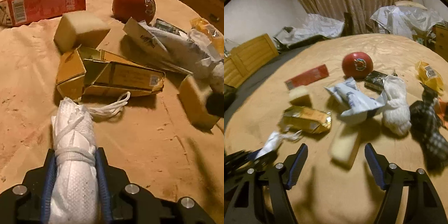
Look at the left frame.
Query: Where along the depth axis is the red ball @ (x=134, y=3), counting from the camera?
Result: Approximately 9.9 inches.
Query: Which of these two is further from the camera: the gold carton @ (x=119, y=75), the red carton @ (x=40, y=7)?
Result: The red carton.
Query: please estimate depth for the surface at (x=75, y=105)
Result: Approximately 5.0 inches.
Query: From the camera's point of view, is the surface at (x=214, y=137) or the surface at (x=106, y=49) farther away?
Result: The surface at (x=106, y=49).
Query: Estimate depth: the surface at (x=176, y=31).
Result: Approximately 10.6 inches.
